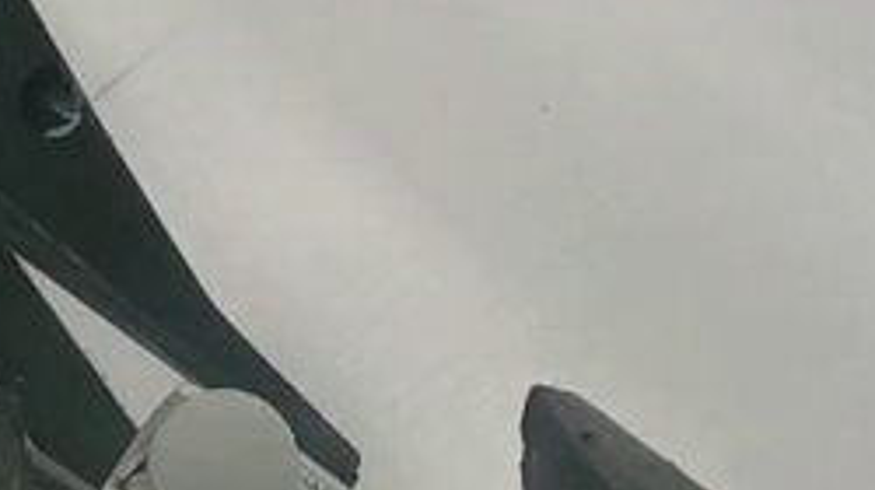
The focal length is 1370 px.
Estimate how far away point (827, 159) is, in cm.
47.1
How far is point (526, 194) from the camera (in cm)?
49.1
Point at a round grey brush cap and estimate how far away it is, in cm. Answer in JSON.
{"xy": [222, 453], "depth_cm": 17.7}
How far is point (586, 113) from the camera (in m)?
0.495
